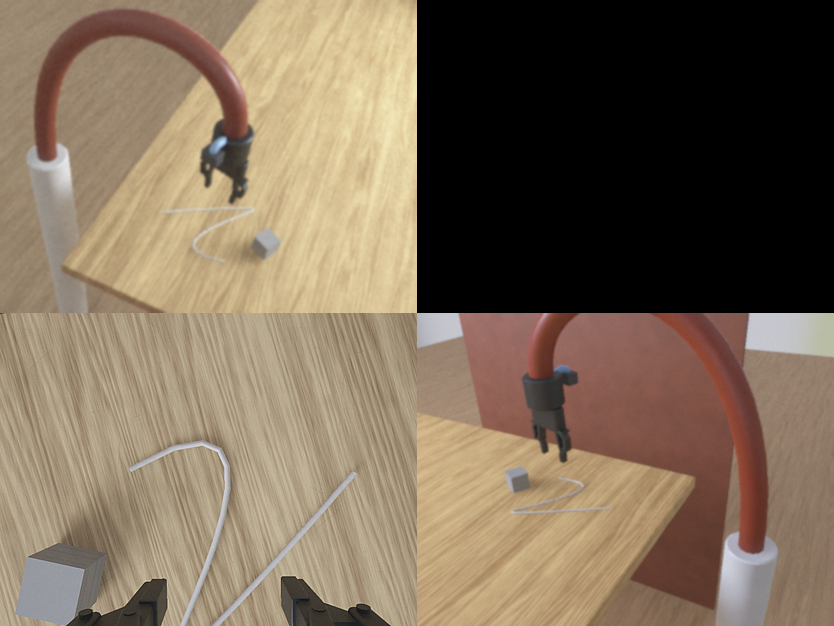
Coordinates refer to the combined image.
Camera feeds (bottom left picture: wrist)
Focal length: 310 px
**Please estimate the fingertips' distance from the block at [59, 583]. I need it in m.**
Roughly 0.131 meters.

